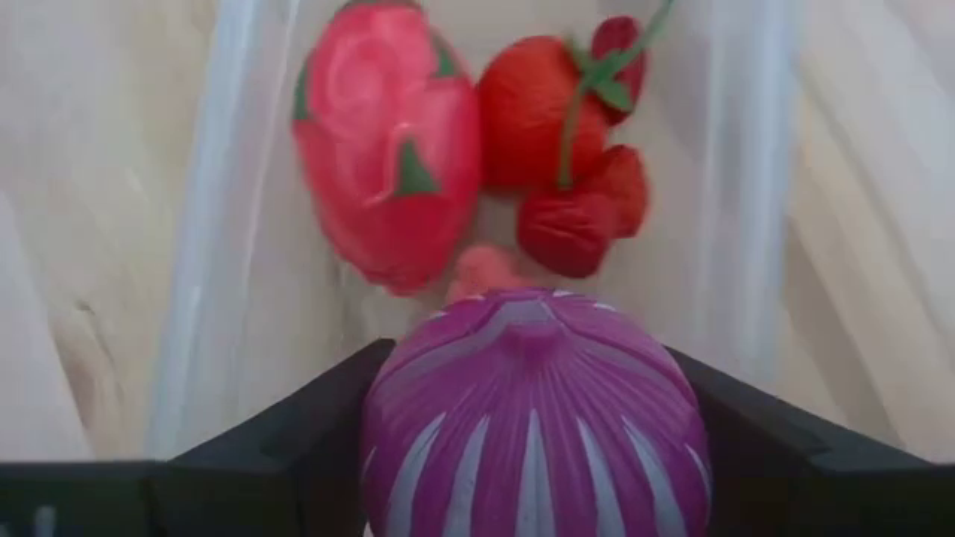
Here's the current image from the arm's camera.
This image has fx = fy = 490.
[request] Quick one: is the red toy fruit at (564, 218) under 5 cm wide?
[reply] Yes
[request] I want to know how far the container is from the camera.
[reply] Approximately 15.1 cm
[request] camera to the red toy fruit at (564, 218) distance pls
[reply] Approximately 11.9 cm
